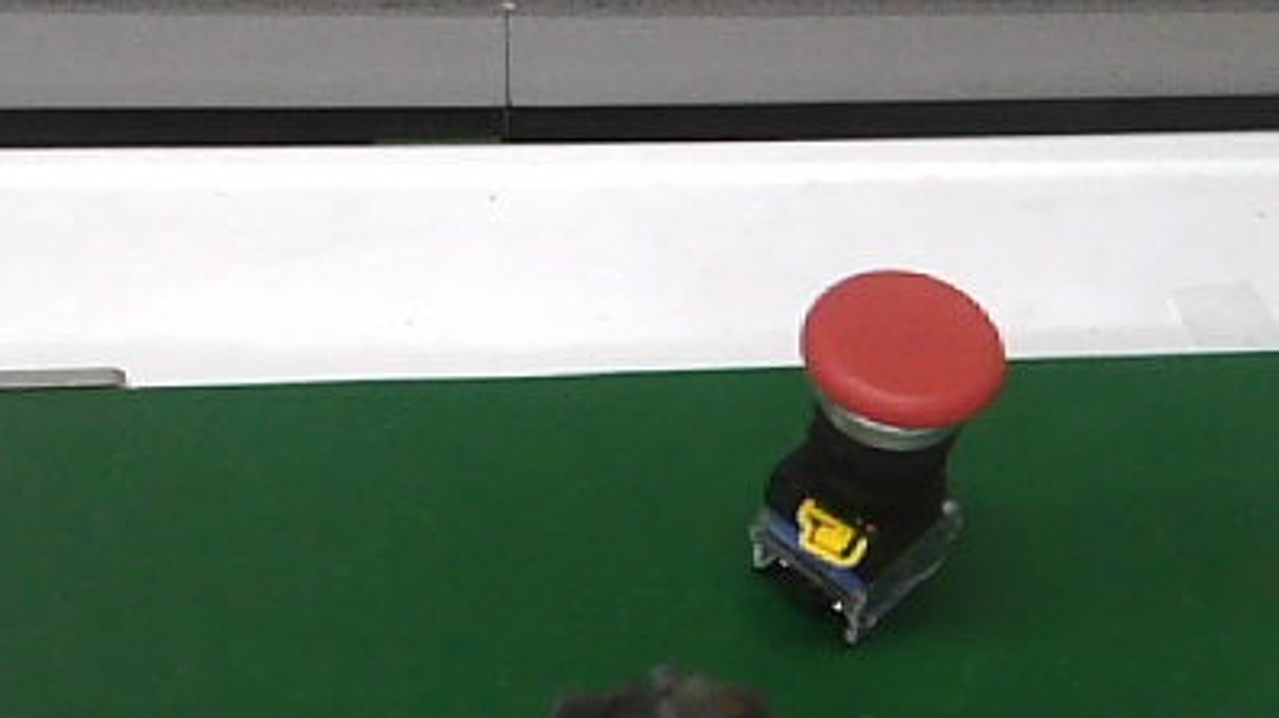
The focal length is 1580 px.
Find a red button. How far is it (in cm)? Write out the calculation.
Position in the image: (894, 342)
Opposite edges: (803, 349), (1003, 349)
Span in the image = 1003 − 803 = 200 px
Actual span ≈ 3.6 cm
Distance = focal length × actual span ÷ span in the image = 1580 × 3.6 ÷ 200 = 28.4 cm
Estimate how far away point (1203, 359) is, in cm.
39.6
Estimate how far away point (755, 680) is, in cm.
33.0
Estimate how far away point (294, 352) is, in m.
0.473
